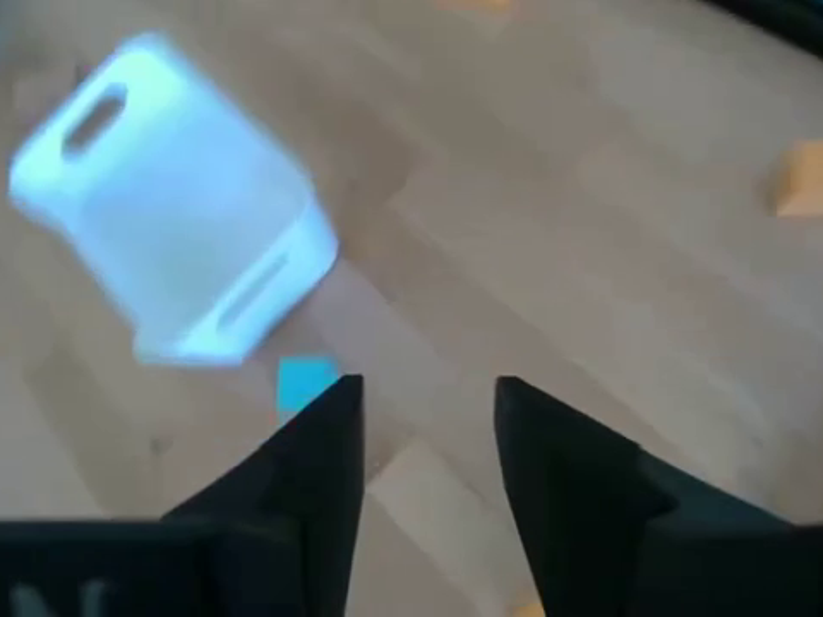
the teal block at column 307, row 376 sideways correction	Left 2.3 inches
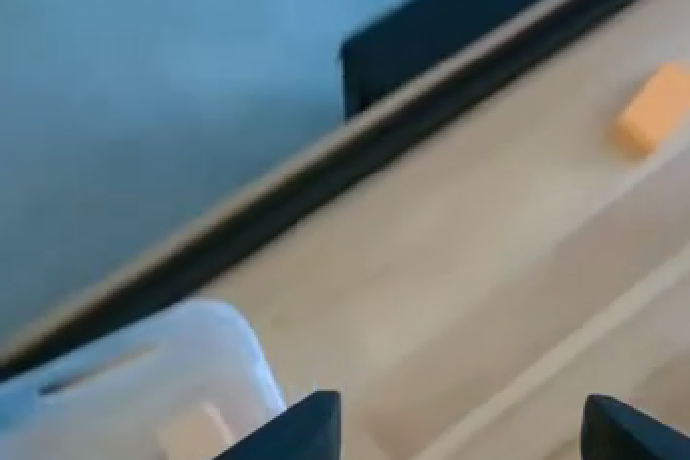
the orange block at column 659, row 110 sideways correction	Right 6.3 inches
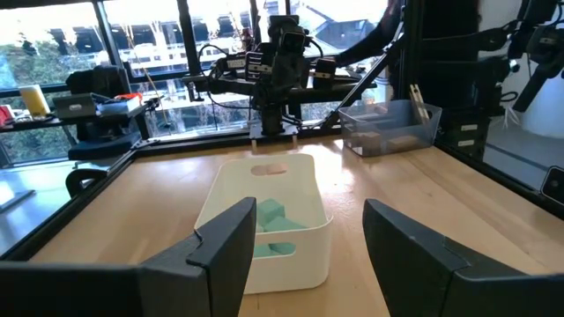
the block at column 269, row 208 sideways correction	Left 1.3 inches
